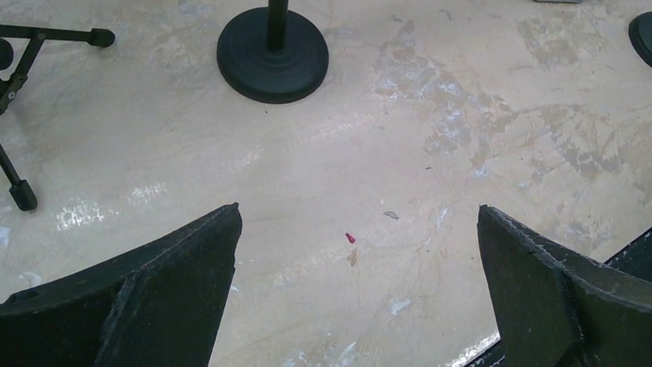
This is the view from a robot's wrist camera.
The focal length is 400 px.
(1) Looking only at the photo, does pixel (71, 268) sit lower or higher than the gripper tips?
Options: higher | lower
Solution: lower
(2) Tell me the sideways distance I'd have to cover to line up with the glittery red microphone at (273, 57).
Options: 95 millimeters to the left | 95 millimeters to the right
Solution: 95 millimeters to the left
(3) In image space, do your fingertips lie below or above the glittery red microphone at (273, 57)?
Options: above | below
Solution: below
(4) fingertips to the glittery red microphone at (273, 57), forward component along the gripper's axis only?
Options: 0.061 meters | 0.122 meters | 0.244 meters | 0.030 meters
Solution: 0.244 meters
